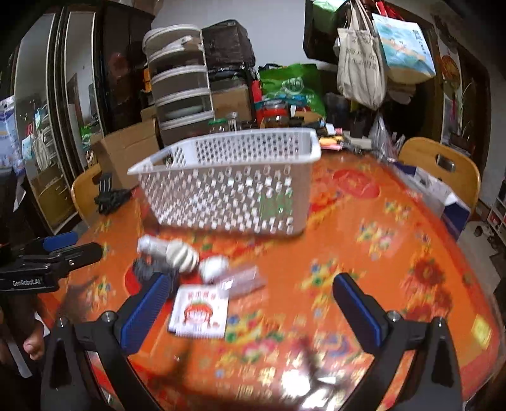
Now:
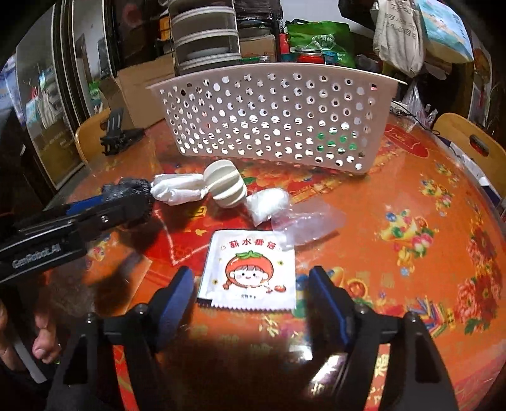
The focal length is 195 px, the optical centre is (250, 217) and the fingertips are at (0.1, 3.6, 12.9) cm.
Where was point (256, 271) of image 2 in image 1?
[202, 312]
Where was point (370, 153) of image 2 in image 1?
[299, 219]
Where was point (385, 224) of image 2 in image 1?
[308, 276]
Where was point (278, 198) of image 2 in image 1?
[217, 265]
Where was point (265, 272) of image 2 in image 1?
[208, 313]
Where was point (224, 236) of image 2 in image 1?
[185, 290]
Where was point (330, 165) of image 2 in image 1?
[266, 231]
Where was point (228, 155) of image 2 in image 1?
[193, 226]
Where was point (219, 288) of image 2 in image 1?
[180, 324]
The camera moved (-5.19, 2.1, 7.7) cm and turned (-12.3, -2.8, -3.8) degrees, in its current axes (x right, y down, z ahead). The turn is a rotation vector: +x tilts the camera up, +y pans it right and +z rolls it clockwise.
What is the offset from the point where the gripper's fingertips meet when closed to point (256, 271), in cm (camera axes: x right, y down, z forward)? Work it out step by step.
Same point in image 1: (202, 312)
Lens distortion: too large to triangulate
Depth by eye ≈ 13.0 cm
Right of the camera = (x - centre x) * depth / focal length = (256 - 250) * 13.0 / 195 = 0.4 cm
Down from the camera = (y - centre y) * depth / focal length = (271 - 217) * 13.0 / 195 = 3.6 cm
Offset = (right, down, depth) - fingertips = (0.4, 3.6, 13.0) - (0.1, 3.6, 12.9) = (0.3, 0.0, 0.1) cm
Between the fingers? yes
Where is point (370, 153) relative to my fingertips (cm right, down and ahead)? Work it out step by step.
Same point in image 1: (299, 219)
Lens distortion: too large to triangulate
Depth by eye ≈ 17.3 cm
Right of the camera ≈ 13.0 cm
Down from the camera ≈ -6.9 cm
Offset = (right, down, depth) - fingertips = (13.0, -6.9, 17.3) - (0.1, 3.6, 12.9) = (12.9, -10.5, 4.4) cm
Between the fingers? no
